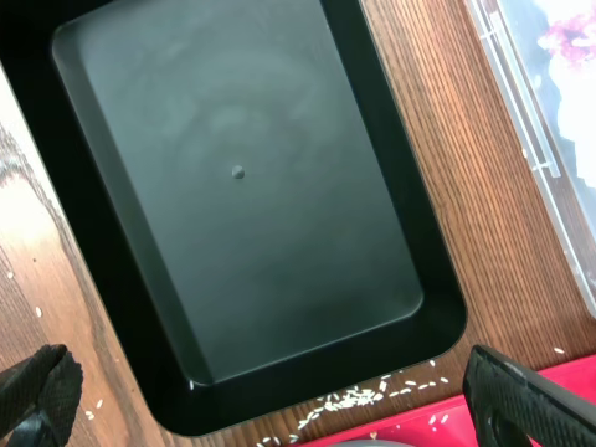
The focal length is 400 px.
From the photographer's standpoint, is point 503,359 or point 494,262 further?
point 494,262

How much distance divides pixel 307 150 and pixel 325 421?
18.2 cm

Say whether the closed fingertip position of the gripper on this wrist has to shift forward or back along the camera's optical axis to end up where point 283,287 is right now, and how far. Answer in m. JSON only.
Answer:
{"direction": "forward", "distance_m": 0.167}

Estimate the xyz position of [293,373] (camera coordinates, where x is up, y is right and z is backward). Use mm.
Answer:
(-95, -3, -256)

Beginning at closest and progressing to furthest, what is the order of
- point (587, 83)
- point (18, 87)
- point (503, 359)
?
point (503, 359), point (18, 87), point (587, 83)

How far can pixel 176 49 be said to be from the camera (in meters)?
0.246

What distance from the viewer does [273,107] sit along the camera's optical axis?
0.250m

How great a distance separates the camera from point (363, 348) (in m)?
0.256

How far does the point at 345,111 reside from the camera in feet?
0.824

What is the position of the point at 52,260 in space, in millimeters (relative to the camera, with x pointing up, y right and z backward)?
(-25, -165, -260)

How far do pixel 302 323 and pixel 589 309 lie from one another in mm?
183

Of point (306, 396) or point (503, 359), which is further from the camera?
point (306, 396)

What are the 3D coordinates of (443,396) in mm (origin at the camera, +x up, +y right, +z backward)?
(-116, 97, -274)

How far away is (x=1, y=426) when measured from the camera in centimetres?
6.7

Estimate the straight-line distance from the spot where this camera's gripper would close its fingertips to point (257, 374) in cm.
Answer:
18.3

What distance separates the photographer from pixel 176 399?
9.74 inches

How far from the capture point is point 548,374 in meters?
0.271

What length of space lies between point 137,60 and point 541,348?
1.047 ft

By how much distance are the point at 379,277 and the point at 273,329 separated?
0.252ft

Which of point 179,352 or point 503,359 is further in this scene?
point 179,352

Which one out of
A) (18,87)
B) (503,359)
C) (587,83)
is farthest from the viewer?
(587,83)

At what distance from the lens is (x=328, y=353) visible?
26.2 centimetres

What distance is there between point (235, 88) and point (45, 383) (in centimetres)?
20.6

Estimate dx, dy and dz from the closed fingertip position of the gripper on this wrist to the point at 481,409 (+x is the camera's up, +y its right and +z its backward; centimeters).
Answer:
(-0.7, 4.7, 0.4)

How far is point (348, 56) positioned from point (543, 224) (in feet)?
0.529

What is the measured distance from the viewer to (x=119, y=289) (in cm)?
23.9

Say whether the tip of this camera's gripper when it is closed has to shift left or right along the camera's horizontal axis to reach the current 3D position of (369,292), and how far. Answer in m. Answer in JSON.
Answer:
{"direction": "right", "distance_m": 0.052}
